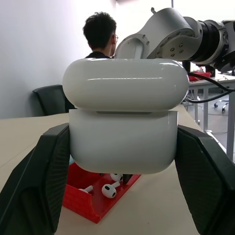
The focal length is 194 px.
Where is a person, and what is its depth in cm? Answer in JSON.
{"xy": [98, 34], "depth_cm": 95.0}
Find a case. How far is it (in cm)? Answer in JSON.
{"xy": [123, 122], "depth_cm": 8.6}
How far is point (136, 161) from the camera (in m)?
0.09
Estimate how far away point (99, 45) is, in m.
0.97
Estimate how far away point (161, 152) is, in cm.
8.5
